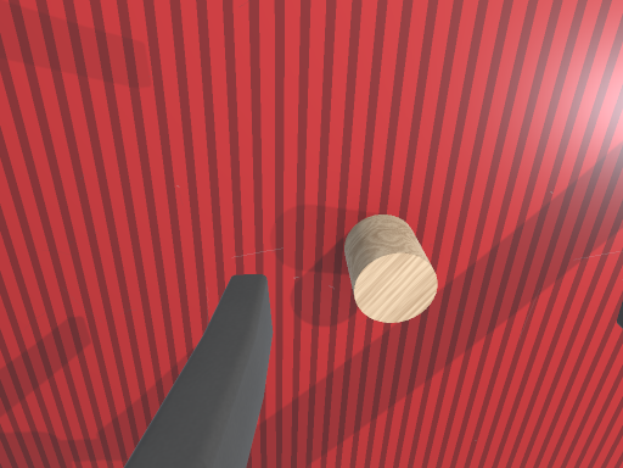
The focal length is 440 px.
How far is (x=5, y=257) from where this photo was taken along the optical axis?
295 mm

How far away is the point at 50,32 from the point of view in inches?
9.24

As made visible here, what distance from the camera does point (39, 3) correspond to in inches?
8.99

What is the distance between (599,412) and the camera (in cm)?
39.2

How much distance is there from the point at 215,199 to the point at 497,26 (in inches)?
7.51

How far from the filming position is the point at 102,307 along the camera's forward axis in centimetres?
31.7

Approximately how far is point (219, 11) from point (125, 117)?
0.264ft

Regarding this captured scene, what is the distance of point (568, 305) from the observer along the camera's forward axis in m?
0.34

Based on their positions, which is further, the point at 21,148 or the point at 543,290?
the point at 543,290

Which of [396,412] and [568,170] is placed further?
[396,412]

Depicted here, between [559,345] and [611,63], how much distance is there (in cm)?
21.2

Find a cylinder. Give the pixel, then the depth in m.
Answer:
[388,269], 0.252 m

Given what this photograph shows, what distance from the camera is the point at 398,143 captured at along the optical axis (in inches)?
10.68

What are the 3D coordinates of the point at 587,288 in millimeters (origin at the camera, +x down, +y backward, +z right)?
(40, -329, 204)

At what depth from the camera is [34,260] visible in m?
0.30

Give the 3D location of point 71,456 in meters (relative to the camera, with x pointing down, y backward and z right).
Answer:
(0.193, -0.387, -0.209)

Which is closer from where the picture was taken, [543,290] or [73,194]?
[73,194]

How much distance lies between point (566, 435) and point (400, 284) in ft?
0.92
